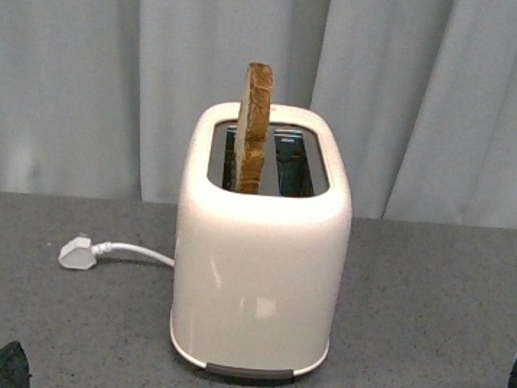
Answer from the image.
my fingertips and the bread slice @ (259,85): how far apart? 330 millimeters
